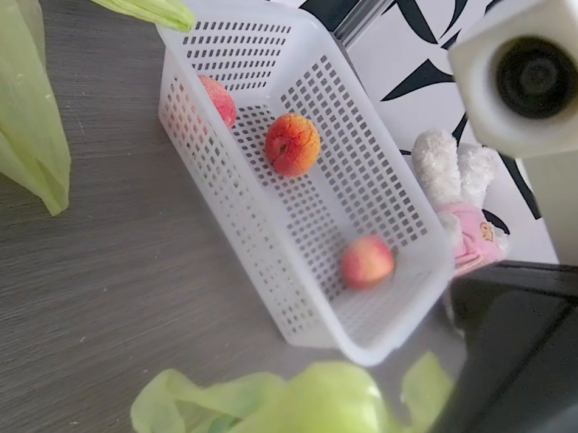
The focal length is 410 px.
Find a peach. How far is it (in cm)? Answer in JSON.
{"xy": [291, 139], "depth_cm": 47.4}
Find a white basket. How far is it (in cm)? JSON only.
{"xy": [259, 45], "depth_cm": 47.3}
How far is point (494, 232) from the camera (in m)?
0.696
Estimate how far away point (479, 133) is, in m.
0.104
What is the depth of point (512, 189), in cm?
69.7
